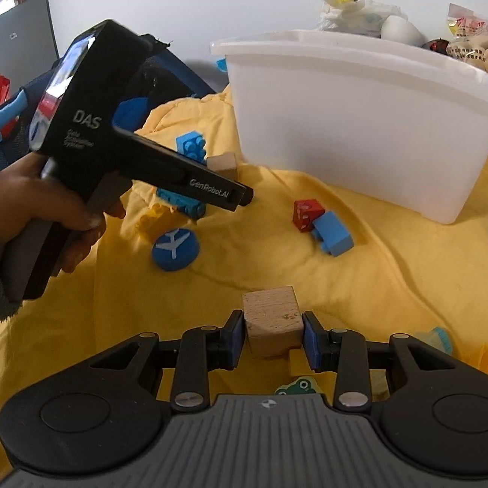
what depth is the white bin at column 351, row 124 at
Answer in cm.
About 20.2 centimetres.
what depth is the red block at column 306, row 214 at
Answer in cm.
About 21.3 centimetres.
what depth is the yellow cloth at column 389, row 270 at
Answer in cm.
About 19.2 centimetres.
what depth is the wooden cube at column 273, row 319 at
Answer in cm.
About 12.9 centimetres.
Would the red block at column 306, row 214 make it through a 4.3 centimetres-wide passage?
yes
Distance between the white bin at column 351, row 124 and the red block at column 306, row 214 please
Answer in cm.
I get 8.3 centimetres.
